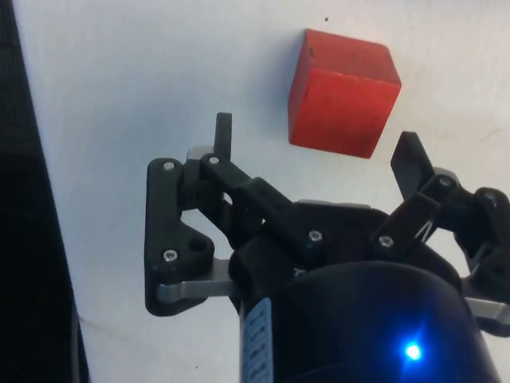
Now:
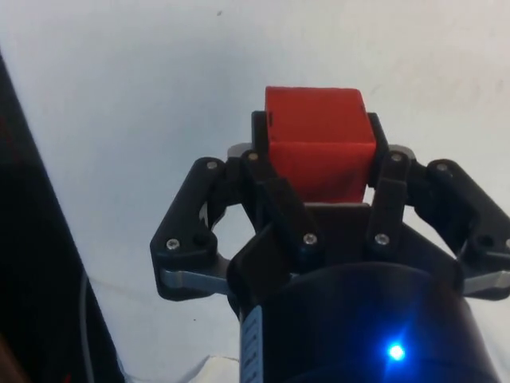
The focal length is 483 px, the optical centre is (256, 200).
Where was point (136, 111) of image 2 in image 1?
[187, 128]
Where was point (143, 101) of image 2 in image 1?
[200, 117]
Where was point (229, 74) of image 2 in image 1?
hidden
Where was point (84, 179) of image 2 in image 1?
[100, 202]
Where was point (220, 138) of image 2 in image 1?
[284, 171]
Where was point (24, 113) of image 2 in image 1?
[37, 114]
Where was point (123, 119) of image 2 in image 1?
[168, 136]
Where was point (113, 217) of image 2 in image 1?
[126, 248]
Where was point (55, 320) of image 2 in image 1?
[8, 335]
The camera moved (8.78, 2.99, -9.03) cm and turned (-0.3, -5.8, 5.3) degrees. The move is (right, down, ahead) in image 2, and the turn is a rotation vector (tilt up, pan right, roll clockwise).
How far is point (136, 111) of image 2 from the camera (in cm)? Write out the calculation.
Same point in image 1: (187, 128)
Lens distortion: small
Corrected for the turn = (187, 128) rotated by (0.3, 5.8, -5.3) degrees = (230, 131)
Disparity in x = 230 - 136 = 94 px
Pixels from centre = 230 - 256 = -26 px
Depth = (focal length * move right - pixels from centre * move ahead) / disparity = (483 * 8.78 - (-26) * (-9.03)) / 94 = (4240.74 - 234.78) / 94 = 4005.96 / 94 = 42.6 cm
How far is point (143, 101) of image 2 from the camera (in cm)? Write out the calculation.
Same point in image 1: (200, 117)
Lens distortion: small
Corrected for the turn = (200, 117) rotated by (0.3, 5.8, -5.3) degrees = (242, 118)
Disparity in x = 242 - 143 = 99 px
Pixels from centre = 242 - 256 = -14 px
Depth = (focal length * move right - pixels from centre * move ahead) / disparity = (483 * 8.78 - (-14) * (-9.03)) / 99 = (4240.74 - 126.42) / 99 = 4114.32 / 99 = 41.6 cm
